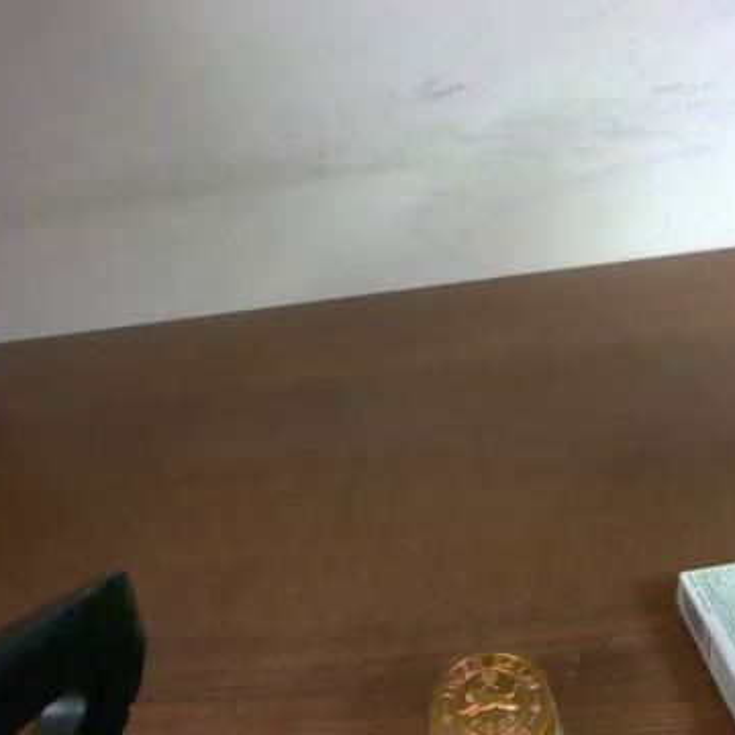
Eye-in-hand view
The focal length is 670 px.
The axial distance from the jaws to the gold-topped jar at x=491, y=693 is 70 millimeters.
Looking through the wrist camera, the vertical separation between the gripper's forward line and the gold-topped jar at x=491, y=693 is 110 millimeters down.
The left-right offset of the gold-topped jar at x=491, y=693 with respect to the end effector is 8 millimeters to the right.
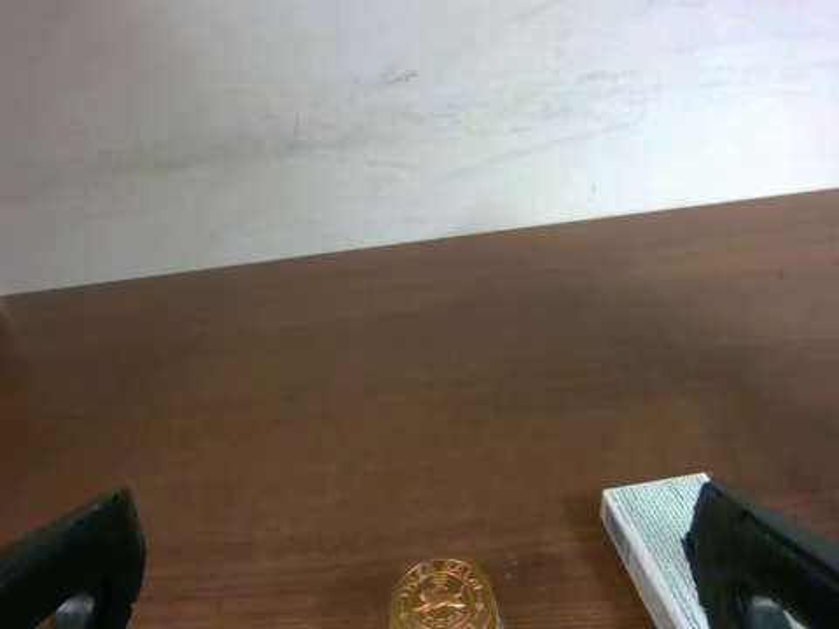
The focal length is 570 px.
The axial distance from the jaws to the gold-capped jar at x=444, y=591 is 71 millimeters.
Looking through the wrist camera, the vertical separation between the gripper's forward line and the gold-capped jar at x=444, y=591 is 110 millimeters down.
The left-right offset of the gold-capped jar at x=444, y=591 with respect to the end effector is 9 millimeters to the right.
